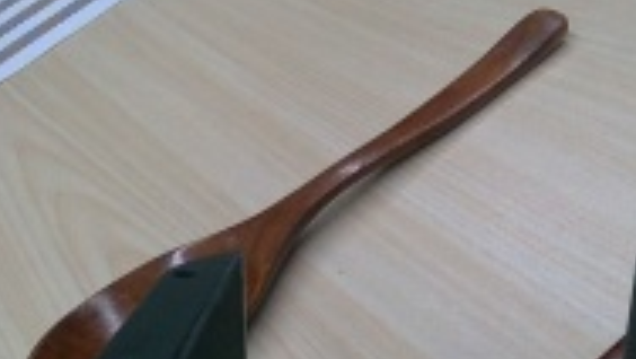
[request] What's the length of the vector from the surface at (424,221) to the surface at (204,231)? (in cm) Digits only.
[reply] 6.7
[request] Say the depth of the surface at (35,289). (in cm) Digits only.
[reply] 22.9
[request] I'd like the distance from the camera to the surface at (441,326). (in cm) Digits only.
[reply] 17.4
